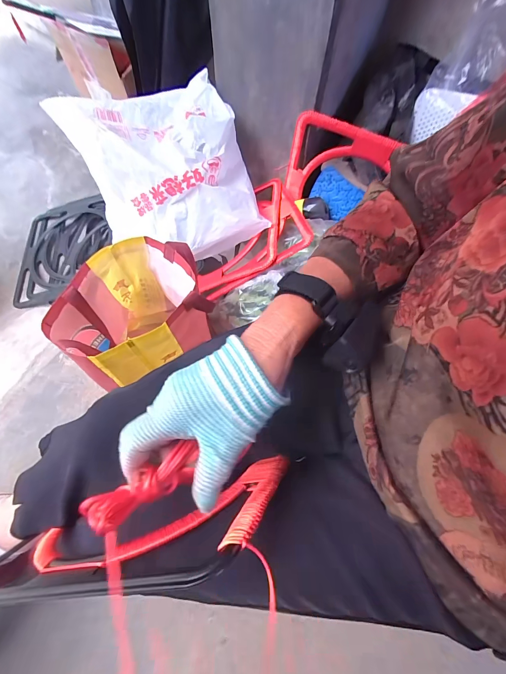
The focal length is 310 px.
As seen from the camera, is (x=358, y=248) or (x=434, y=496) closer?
(x=434, y=496)

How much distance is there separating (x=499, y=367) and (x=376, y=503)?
16.8cm

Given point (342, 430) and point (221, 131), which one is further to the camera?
point (221, 131)

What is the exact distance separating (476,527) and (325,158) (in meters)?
0.685

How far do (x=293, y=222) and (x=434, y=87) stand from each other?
0.355m

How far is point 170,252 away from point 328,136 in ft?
1.422

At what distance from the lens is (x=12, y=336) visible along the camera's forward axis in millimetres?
783

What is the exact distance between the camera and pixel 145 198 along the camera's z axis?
25.52 inches

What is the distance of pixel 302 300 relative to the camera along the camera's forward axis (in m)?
0.252

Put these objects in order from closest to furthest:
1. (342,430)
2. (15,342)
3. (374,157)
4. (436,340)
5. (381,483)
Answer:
(436,340), (381,483), (342,430), (374,157), (15,342)

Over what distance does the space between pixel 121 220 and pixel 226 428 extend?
2.112 ft

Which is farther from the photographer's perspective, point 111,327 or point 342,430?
point 111,327

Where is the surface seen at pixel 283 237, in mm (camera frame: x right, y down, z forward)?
(69, -225, 698)

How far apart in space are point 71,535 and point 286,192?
2.469 ft

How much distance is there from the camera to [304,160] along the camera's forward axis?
69.9cm

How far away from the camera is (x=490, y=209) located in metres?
0.201

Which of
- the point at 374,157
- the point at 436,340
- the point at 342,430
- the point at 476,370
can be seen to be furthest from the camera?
the point at 374,157

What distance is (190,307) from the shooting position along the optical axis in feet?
1.686

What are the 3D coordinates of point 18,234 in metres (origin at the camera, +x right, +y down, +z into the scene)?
(-0.706, -0.309, 0.926)

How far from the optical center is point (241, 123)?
692mm

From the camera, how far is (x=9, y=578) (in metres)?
0.503

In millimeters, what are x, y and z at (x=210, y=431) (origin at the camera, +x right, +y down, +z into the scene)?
(-30, 67, 217)

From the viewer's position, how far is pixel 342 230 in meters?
0.289
